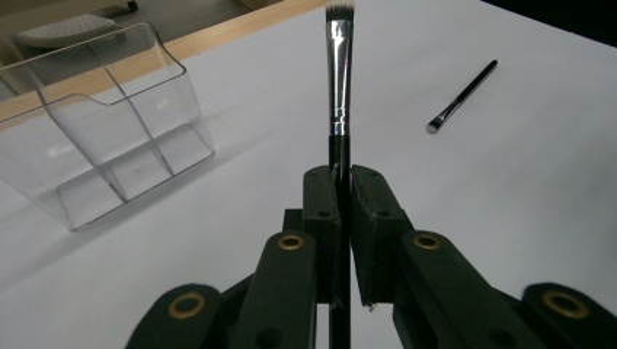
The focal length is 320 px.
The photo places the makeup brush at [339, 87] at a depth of 9.1 centimetres.
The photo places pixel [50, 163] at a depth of 19.8 centimetres.
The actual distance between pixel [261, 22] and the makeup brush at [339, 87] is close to 45.2 centimetres.
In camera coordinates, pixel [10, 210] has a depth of 25.4 centimetres.
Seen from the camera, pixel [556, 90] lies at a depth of 33.2 centimetres.
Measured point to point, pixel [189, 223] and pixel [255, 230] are 5.2 centimetres apart.
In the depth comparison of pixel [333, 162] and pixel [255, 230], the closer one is pixel [333, 162].
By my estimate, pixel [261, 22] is 48.3 centimetres from the camera.
